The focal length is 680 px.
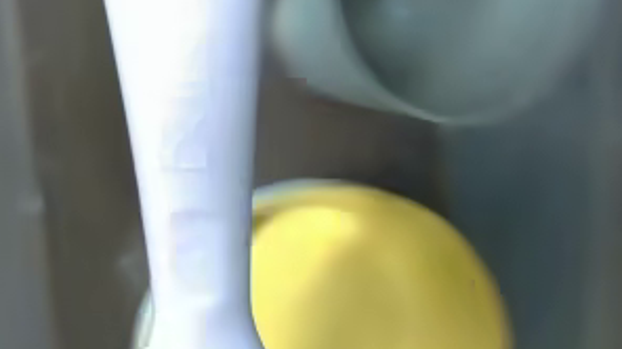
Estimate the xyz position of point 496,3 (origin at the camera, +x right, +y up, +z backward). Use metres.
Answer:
(0.052, 0.049, -0.205)

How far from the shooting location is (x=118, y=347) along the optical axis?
258 mm

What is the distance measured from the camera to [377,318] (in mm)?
244

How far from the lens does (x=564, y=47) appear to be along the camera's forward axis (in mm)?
195

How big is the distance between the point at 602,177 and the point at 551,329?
69 mm

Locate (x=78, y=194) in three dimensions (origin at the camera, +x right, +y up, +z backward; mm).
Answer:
(-87, -7, -246)

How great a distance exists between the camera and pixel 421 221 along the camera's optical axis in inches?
8.64

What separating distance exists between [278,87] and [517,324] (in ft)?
0.49

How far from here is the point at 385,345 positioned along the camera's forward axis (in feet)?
0.81

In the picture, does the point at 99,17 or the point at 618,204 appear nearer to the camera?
the point at 99,17

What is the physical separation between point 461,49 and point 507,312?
0.455 ft

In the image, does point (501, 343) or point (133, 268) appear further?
point (133, 268)

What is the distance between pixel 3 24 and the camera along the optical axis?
0.23 m

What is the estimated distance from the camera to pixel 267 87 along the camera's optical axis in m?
0.26

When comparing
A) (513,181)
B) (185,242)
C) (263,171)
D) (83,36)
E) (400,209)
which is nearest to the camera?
(185,242)

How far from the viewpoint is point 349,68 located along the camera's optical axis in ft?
0.59

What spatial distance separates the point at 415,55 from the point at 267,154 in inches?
2.67
